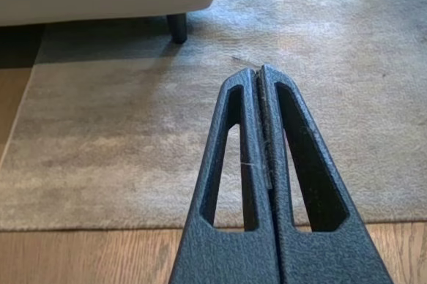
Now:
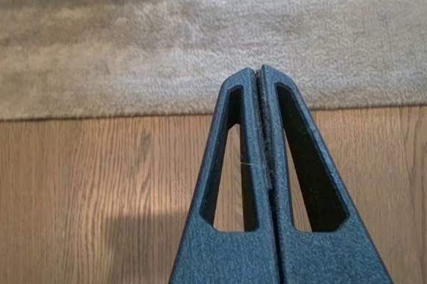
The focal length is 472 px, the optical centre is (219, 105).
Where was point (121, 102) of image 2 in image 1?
[144, 215]
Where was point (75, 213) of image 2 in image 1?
out of view
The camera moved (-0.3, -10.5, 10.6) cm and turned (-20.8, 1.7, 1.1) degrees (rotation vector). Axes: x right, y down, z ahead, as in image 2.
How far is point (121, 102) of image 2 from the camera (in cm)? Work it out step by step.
Same point in image 1: (144, 215)
Lens distortion: small
With the camera's turn undone = (144, 215) rotated by (20.8, -1.7, -1.1) degrees = (131, 43)
Disparity in y = 43 - 102 = -59 px
Pixels from centre = 43 - 105 = -62 px
Depth = (focal length · move down - pixels from centre · move ahead) / disparity = (472 · (-10.5) - (-62) · 10.6) / (-59) = (-4956 - (-657.2)) / (-59) = -4298.8 / (-59) = 72.9 cm
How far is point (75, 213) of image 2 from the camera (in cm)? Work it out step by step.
Same point in image 1: out of view, so can't triangulate
Estimated depth ≈ 70.2 cm
